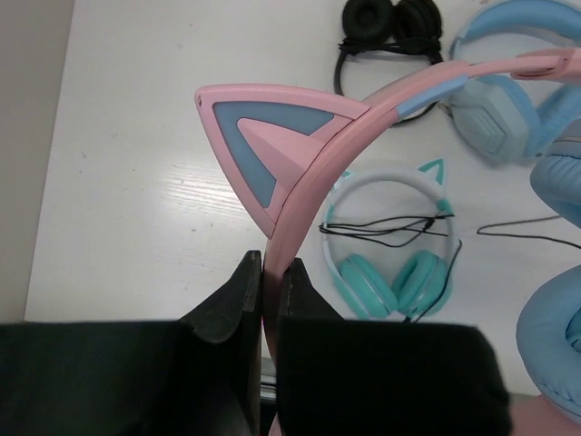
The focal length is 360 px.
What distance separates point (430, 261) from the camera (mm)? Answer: 438 millimetres
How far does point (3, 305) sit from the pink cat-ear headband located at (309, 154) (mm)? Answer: 503 millimetres
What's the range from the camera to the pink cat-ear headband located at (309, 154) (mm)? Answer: 121 millimetres
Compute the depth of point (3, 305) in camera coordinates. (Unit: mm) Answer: 442 millimetres
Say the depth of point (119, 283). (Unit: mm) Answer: 490 millimetres
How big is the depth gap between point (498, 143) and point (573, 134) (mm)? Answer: 295 millimetres
